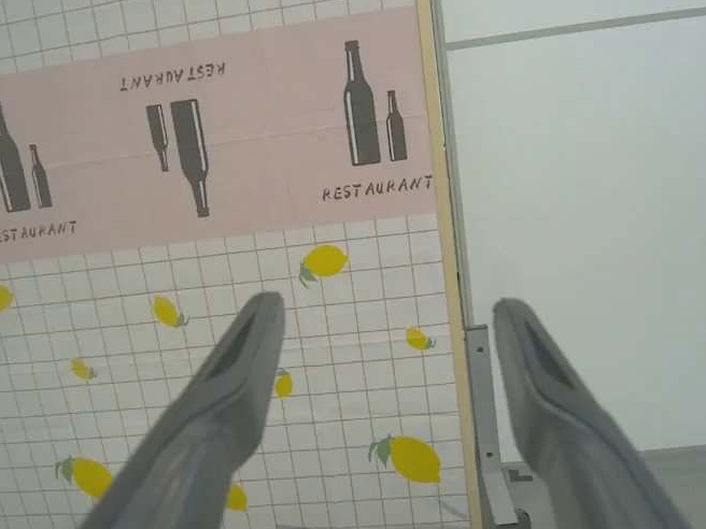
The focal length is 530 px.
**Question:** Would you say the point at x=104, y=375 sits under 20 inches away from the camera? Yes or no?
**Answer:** no

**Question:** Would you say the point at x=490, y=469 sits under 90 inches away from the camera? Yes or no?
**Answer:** yes

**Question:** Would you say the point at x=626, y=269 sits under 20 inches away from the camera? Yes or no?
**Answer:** no

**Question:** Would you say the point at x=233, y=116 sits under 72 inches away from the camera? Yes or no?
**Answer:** yes

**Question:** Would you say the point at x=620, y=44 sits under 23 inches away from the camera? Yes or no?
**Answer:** no

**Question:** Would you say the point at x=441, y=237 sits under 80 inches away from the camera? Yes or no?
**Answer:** yes

